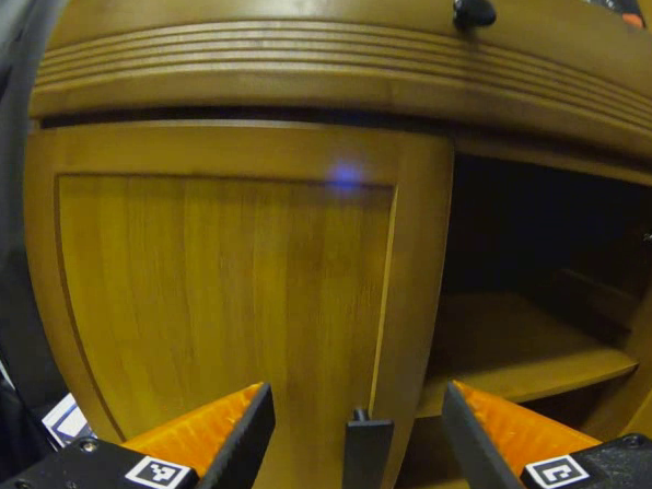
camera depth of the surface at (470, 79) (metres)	0.150
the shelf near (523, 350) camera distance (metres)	0.300
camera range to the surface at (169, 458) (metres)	0.082
